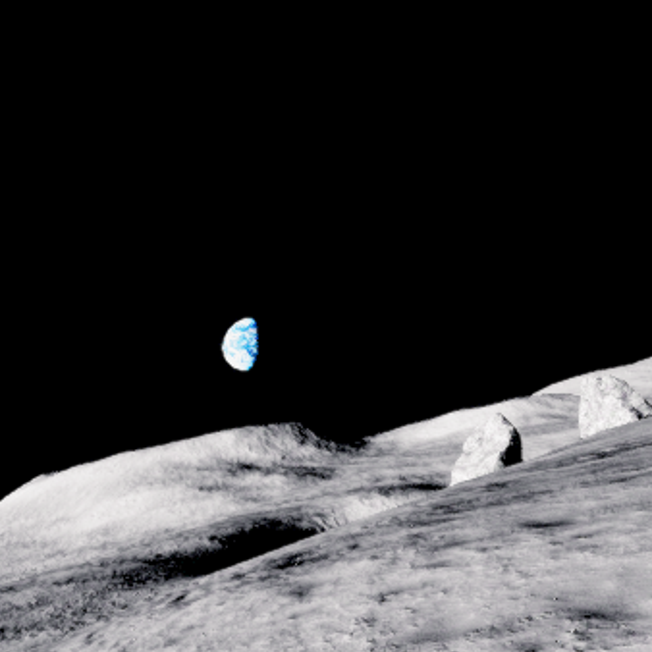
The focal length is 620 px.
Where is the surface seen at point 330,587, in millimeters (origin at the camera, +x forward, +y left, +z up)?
(9726, -145, -4172)

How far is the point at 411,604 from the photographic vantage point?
7.26 m

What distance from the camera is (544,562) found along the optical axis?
7.16 m

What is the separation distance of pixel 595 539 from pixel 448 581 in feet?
6.53

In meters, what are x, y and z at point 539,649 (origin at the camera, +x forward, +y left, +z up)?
(4.82, -1.79, -2.73)

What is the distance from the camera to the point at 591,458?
56.2 ft

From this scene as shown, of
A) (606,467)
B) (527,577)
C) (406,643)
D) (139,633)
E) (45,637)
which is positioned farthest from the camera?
(45,637)

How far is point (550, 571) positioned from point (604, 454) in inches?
467

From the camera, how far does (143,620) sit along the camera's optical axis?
46.1 feet

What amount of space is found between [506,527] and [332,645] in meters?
4.33

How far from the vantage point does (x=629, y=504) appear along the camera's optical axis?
8.72 m

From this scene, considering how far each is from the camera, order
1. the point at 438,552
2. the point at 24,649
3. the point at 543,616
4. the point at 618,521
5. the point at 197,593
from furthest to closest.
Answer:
the point at 24,649 → the point at 197,593 → the point at 438,552 → the point at 618,521 → the point at 543,616

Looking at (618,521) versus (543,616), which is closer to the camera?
(543,616)

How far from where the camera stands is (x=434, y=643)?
5757 millimetres

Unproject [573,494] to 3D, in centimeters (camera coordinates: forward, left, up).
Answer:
(1112, -480, -330)

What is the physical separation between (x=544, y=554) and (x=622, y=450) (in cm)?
1080

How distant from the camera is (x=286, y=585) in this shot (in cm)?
1128

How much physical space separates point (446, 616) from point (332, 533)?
13593 mm

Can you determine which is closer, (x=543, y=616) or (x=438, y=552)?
(x=543, y=616)

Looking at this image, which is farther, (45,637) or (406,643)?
(45,637)

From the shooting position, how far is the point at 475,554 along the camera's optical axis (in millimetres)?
8706

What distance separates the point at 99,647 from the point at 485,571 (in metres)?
7.70

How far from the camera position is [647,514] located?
782cm
